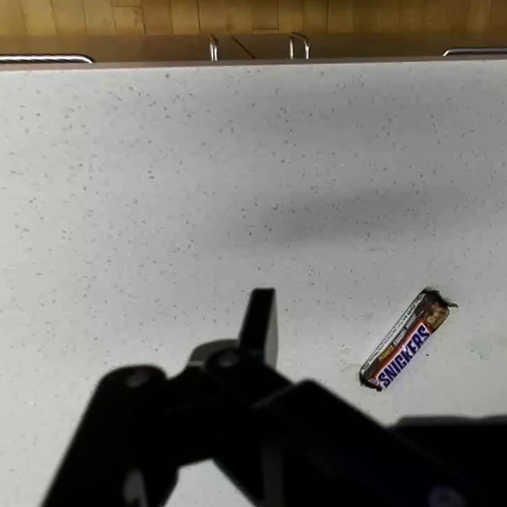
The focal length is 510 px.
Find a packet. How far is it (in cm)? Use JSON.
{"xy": [405, 340], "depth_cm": 49.6}
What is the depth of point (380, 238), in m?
0.46
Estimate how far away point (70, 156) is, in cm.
37.2
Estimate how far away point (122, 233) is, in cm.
40.6
